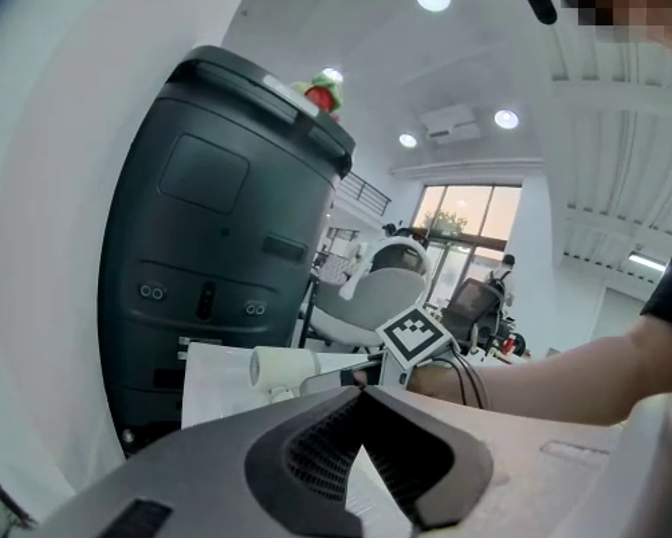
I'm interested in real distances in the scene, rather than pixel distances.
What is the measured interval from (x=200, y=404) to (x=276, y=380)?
0.402 feet

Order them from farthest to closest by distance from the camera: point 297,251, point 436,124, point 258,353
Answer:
point 436,124, point 297,251, point 258,353

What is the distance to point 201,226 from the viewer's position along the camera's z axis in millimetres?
384

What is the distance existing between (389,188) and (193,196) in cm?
740.6

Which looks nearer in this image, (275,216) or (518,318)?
(275,216)

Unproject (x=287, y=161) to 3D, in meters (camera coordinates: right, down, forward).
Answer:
(-0.117, -0.253, 0.452)

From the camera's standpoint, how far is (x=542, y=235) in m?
3.009

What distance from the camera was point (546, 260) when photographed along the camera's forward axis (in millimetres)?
2870

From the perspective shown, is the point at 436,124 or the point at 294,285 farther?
the point at 436,124

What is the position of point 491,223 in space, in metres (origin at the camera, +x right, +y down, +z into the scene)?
(4.001, -1.265, 4.322)

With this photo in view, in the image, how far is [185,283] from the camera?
387mm

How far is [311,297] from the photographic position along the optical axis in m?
0.847

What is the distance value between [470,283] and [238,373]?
1707mm

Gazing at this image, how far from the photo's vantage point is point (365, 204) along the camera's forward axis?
6.735 meters

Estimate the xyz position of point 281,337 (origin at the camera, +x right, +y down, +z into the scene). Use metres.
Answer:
(-0.168, 0.203, 0.585)

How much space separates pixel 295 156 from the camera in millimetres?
460

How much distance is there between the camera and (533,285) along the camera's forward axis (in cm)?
302.7

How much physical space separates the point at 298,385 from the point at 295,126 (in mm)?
546

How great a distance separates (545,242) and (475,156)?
282.2 centimetres

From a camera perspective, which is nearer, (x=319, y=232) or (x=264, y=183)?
(x=264, y=183)

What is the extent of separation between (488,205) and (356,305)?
5.773m

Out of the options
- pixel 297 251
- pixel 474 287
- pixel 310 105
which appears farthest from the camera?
pixel 474 287

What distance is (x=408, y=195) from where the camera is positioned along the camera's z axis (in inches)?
261.57
